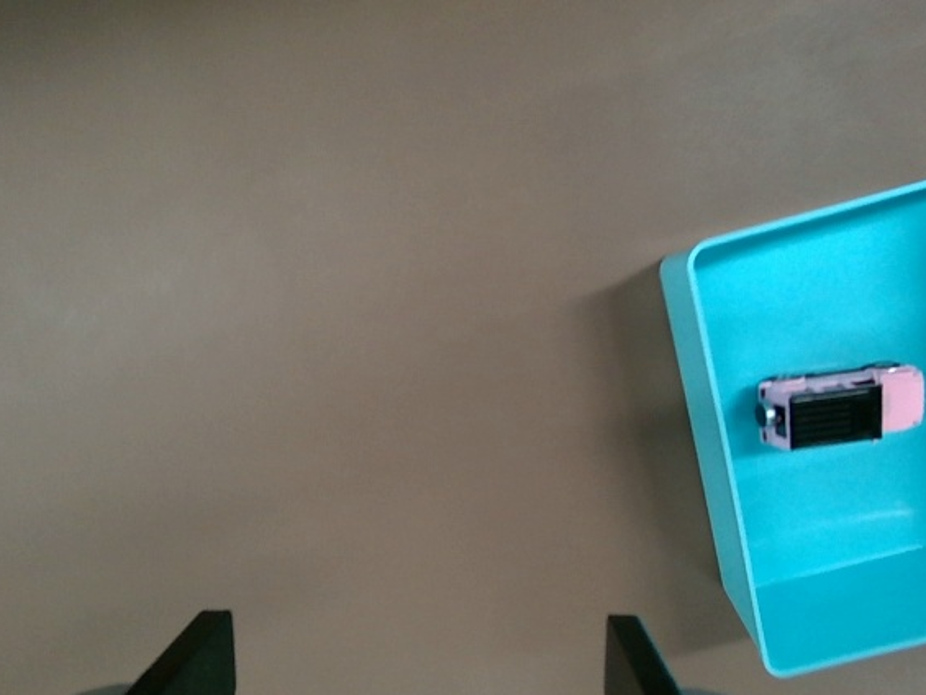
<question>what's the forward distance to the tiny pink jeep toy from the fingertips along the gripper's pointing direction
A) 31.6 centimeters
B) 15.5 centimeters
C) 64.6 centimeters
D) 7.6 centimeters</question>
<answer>A</answer>
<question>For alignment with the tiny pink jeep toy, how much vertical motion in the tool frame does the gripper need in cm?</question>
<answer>1.2 centimeters up</answer>
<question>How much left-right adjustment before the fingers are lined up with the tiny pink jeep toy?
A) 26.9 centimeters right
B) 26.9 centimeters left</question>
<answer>A</answer>
